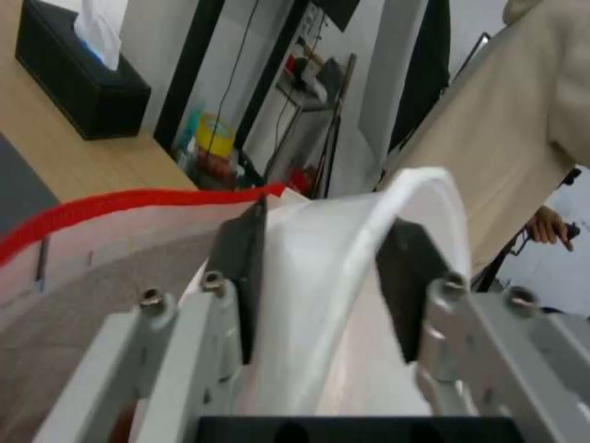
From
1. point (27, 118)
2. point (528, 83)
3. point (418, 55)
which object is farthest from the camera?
point (418, 55)

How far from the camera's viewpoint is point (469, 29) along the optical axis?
2.006 m

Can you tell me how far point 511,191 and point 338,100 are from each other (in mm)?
1779

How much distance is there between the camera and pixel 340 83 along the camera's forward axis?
229.4cm

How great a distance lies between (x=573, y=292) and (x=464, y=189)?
1.952 m

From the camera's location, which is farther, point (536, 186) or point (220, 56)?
point (220, 56)

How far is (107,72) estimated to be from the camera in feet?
1.857

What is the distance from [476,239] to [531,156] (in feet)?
0.598

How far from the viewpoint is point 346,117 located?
2543 millimetres

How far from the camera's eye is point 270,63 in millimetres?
1233

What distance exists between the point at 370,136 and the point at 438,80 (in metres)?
0.365

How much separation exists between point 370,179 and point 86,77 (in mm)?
2327

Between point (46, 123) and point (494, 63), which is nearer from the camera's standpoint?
point (46, 123)

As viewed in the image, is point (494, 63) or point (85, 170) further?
point (494, 63)

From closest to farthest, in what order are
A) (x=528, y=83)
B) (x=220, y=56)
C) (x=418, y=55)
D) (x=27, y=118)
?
(x=27, y=118)
(x=528, y=83)
(x=220, y=56)
(x=418, y=55)

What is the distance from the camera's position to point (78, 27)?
0.568m

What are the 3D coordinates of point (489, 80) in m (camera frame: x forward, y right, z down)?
(0.736, 0.481, -0.259)

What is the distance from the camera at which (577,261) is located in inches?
76.64

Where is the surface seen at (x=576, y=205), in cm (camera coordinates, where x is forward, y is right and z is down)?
(187.8, 177.8, -7.0)

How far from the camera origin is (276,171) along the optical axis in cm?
190.7

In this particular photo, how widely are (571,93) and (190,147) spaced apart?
37.64 inches

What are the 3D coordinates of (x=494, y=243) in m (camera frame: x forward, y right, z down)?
(0.748, 0.501, 0.045)

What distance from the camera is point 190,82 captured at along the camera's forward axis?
818mm
